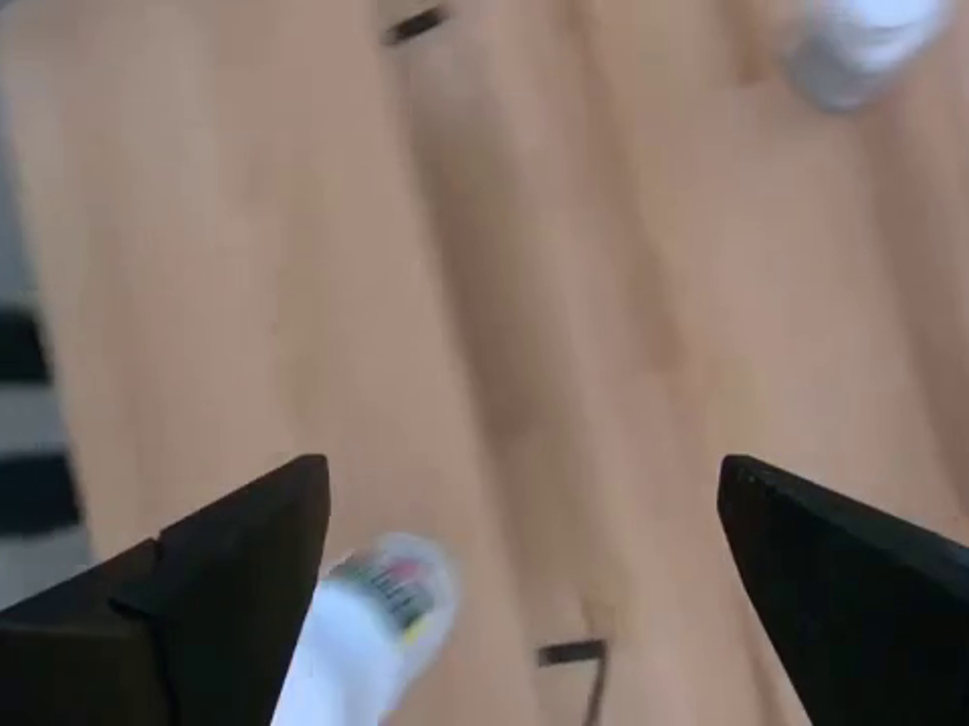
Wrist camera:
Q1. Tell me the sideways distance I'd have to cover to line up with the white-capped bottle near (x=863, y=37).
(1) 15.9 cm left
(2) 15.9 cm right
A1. 2

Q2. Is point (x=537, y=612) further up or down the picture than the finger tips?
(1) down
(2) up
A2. 1

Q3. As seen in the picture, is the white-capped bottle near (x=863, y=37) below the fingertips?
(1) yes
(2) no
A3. 2

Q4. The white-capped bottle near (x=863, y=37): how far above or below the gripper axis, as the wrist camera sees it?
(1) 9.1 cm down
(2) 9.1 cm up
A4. 2

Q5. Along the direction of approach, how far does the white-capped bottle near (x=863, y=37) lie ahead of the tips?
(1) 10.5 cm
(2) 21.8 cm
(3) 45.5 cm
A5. 2

